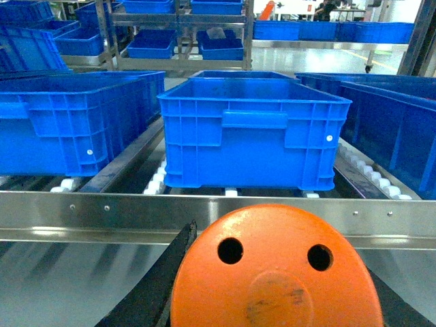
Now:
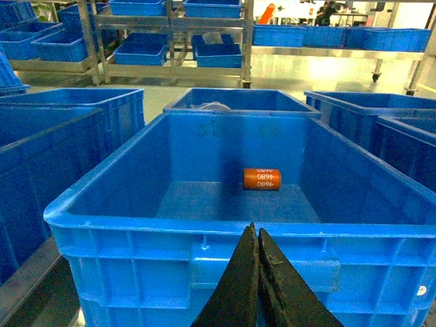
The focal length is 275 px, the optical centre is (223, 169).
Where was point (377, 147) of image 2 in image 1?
hidden
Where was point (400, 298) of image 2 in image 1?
[318, 140]
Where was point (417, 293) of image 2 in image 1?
[327, 138]
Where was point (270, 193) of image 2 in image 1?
hidden
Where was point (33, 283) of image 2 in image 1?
[126, 163]
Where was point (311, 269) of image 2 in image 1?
[275, 117]
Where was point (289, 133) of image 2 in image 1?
[277, 93]
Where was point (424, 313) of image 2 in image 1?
[333, 152]
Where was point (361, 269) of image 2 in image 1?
[299, 123]
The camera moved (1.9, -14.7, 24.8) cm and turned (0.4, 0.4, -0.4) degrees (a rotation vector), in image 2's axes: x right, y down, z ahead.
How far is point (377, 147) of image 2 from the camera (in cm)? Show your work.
In image 1: hidden, so can't triangulate
Depth by eye ≈ 61.4 cm
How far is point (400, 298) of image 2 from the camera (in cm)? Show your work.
In image 1: (318, 140)
Lens distortion: small
With the camera's turn undone = (318, 140) rotated by (-0.4, -0.4, 0.4) degrees = (316, 143)
Parallax in y = 143 - 298 = -155 px
Pixels from centre = 143 - 169 = -26 px
Depth = (focal length × move down - pixels from centre × move ahead) / parallax = (275 × (-14.7) - (-26) × 24.8) / (-155) = (-4042.5 - (-644.8)) / (-155) = -3397.7 / (-155) = 21.9 cm
